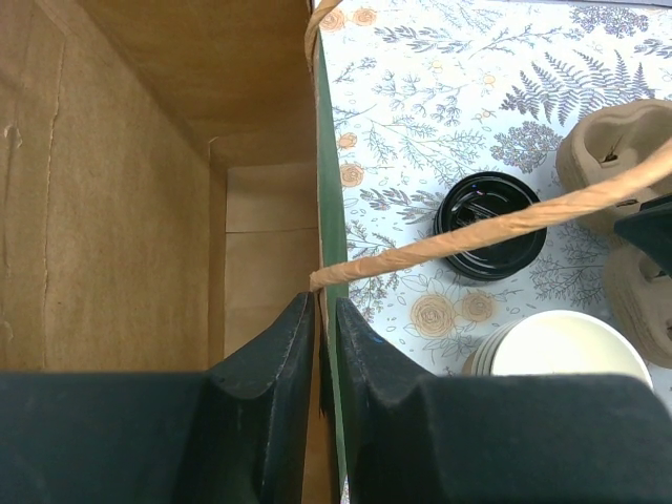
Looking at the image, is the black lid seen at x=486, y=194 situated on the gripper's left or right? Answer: right
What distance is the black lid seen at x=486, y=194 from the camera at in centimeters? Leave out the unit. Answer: 36.0
